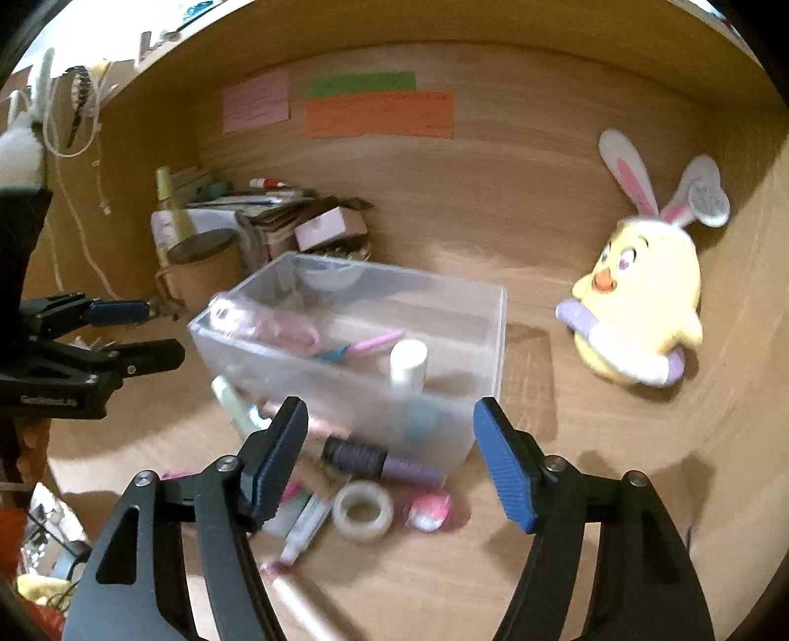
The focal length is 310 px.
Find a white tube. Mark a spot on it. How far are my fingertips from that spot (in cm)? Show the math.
Where the fingertips would meet: at (391, 412), depth ≈ 12.9 cm
White tube: at (408, 367), depth ≈ 23.3 cm
Forward = object depth - fingertip depth = 23.3 - 12.9 = 10.4 cm
Right of the fingertips ≈ 1.3 cm
Down from the fingertips ≈ -0.6 cm
Total distance = √(forward² + right² + down²) = √(10.4² + 1.3² + (-0.6)²) = 10.5 cm
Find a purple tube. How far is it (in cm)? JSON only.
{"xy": [390, 463], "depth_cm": 19.4}
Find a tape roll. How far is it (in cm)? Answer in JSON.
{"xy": [363, 510], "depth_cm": 18.5}
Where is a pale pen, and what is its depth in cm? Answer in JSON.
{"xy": [308, 529], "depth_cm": 16.0}
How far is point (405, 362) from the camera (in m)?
0.235
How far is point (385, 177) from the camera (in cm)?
36.9
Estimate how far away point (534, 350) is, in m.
0.320
